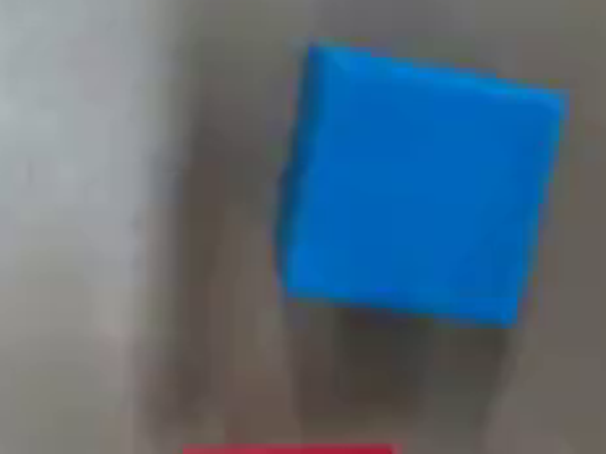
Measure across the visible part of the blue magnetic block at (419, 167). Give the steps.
True size ~ 3.6 cm
Edges: (392, 312), (439, 66)
Apparent size = sqrt((439 - 392)**2 + (312 - 66)**2) = 250 px
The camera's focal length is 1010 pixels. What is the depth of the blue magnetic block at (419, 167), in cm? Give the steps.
Depth = focal length * true size / apparent size = 1010 * 3.6 / 250 = 14.5 cm
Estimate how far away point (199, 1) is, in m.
0.17
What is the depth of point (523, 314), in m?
0.19
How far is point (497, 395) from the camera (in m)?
0.19
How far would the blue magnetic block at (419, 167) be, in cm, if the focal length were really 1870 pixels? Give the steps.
Depth = focal length * true size / apparent size = 1870 * 3.6 / 250 = 26.9 cm
